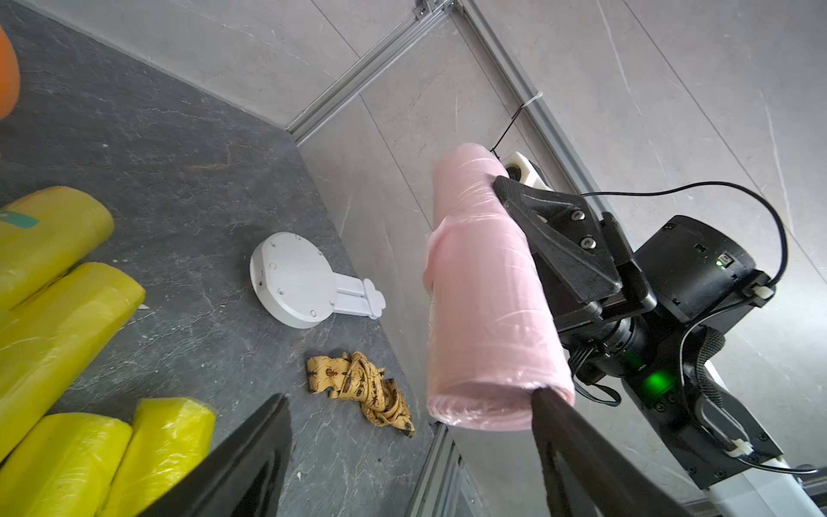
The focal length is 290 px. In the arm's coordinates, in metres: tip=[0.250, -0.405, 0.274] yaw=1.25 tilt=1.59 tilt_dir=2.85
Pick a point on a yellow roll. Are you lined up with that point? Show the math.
Yellow roll: pixel (73, 487)
Where the gripper would land, going straight down: (413, 410)
Offset right in the picture ≈ -0.033 m
Offset up in the picture ≈ 0.030 m (measured parallel to the ground, though from here the point appears below the landing spot)
Picture right, in the arm's axes = (cos(yaw), sin(yaw)) = (cos(1.25), sin(1.25)) = (0.315, 0.949)
Picture up, in the arm's axes = (-sin(yaw), cos(yaw)) = (-0.949, 0.315)
Move = offset right × picture right + offset up × picture up = -0.033 × (0.315, 0.949) + 0.030 × (-0.949, 0.315) = (-0.039, -0.022) m
Target = tip + move = (0.250, -0.405) + (-0.039, -0.022) = (0.211, -0.427) m
Distance to move = √((-0.039)² + (-0.022)²) = 0.045 m
Lined up (within 0.02 m)? 0.045 ≥ 0.02, so no
